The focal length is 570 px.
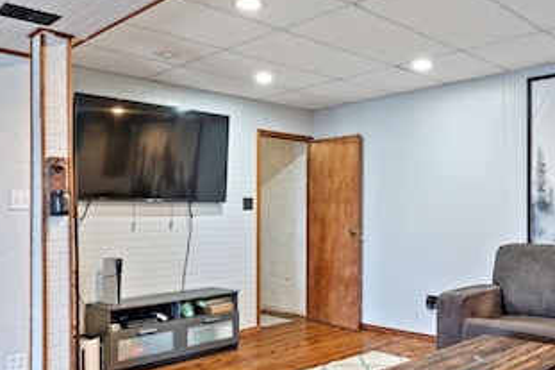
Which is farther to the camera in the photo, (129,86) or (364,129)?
(364,129)

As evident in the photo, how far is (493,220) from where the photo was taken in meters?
4.78

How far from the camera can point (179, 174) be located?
500 centimetres

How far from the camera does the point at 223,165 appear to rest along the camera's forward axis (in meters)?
5.35

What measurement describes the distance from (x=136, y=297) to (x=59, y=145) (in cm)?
200

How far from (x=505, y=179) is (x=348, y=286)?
1959mm

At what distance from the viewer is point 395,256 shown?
217 inches

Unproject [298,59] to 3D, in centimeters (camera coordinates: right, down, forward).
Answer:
(16, -89, 431)

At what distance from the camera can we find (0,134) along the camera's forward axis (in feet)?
10.7

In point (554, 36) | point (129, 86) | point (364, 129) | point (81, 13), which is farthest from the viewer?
point (364, 129)

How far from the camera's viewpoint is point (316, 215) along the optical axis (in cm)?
630

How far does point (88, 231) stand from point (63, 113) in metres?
1.68

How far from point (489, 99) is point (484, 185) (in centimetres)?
71

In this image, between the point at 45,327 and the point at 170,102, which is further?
the point at 170,102

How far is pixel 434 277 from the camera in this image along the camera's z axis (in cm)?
516

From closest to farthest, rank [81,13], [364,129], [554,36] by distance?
[81,13] < [554,36] < [364,129]

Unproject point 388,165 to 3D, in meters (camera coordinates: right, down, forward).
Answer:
(1.09, -0.17, 5.64)

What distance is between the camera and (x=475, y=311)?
3815mm

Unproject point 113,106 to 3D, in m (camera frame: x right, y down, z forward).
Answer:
(-1.26, -0.58, 4.61)

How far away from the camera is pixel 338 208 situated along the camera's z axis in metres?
6.05

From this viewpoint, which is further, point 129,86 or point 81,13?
point 129,86

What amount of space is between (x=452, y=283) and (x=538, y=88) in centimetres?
176

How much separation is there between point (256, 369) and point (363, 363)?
840 millimetres
